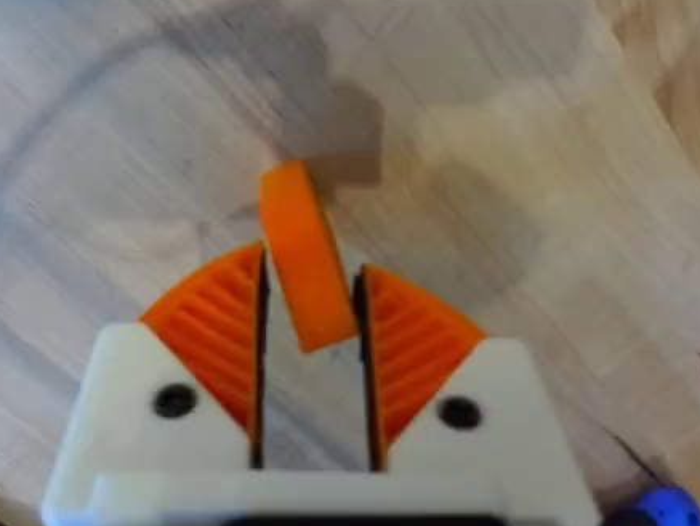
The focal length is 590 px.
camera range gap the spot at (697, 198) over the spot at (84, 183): 4.8 centimetres
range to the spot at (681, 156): 28.0 centimetres
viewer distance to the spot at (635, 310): 30.9 centimetres
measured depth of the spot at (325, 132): 24.9 centimetres
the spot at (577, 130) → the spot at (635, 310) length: 10.2 centimetres
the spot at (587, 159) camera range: 27.3 centimetres
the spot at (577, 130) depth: 26.7 centimetres
